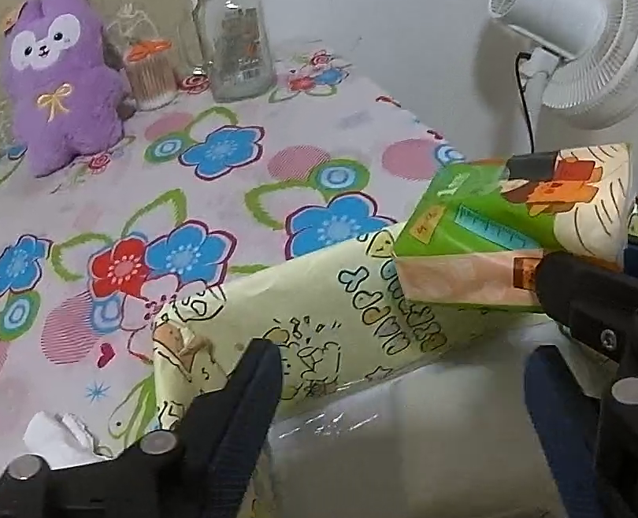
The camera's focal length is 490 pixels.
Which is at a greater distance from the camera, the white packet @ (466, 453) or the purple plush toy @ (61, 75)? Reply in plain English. The purple plush toy, it's more distant.
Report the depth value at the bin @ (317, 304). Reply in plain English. Approximately 7 in.
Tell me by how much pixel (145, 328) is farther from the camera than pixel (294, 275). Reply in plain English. It's 5 in deeper.
